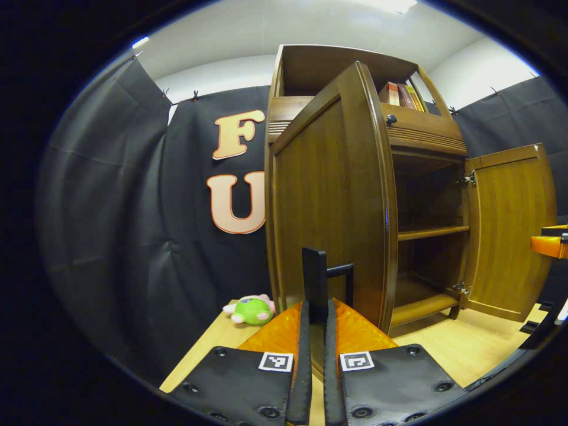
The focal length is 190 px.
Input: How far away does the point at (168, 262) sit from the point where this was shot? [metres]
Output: ~0.755 metres.
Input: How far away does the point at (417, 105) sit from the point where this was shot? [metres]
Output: ~0.481 metres.
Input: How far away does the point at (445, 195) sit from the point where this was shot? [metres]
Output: ~0.447 metres.
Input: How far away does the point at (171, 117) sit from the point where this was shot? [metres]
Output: ~0.907 metres.
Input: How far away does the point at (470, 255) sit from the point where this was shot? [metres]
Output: ~0.326 metres.
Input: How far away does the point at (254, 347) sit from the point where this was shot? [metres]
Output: ~0.073 metres.
